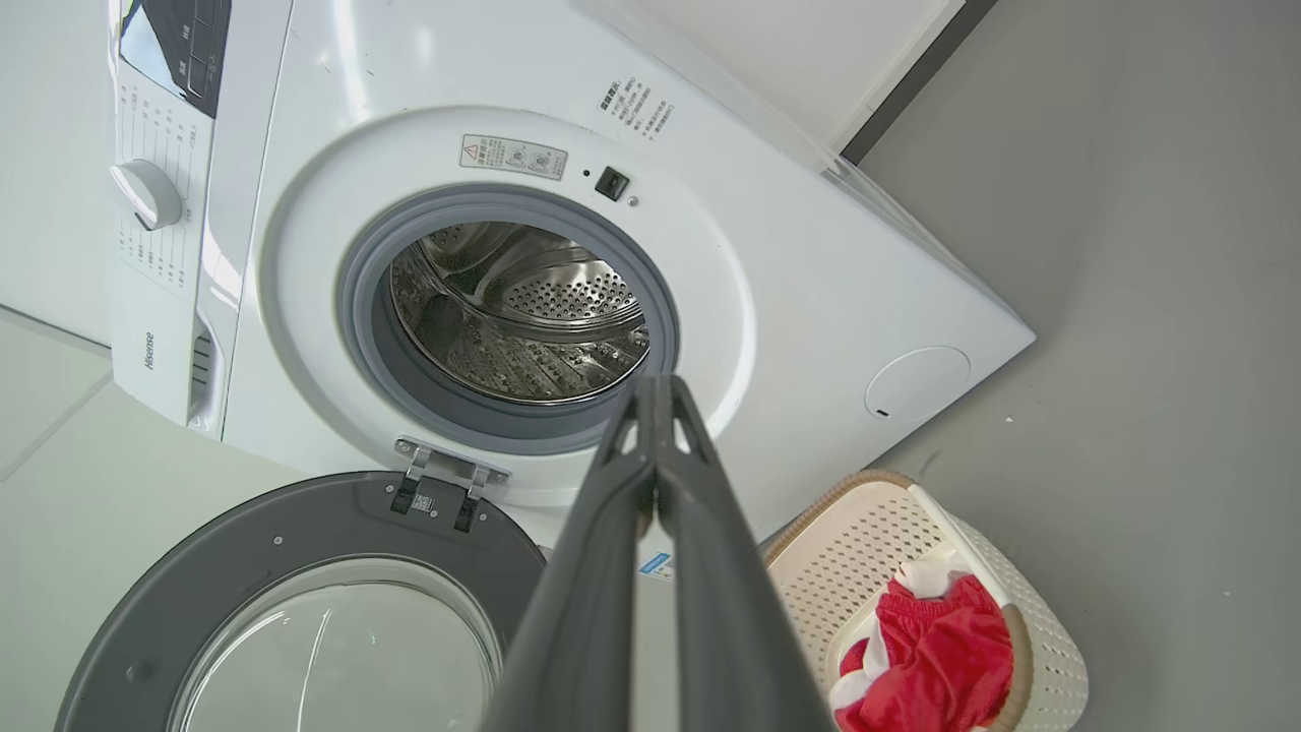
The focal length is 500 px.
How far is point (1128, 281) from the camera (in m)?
0.48
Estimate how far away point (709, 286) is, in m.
0.48
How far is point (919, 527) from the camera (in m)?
0.53
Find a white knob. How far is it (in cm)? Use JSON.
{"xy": [146, 191], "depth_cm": 39.8}
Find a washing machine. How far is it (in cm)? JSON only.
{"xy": [472, 150], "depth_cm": 39.6}
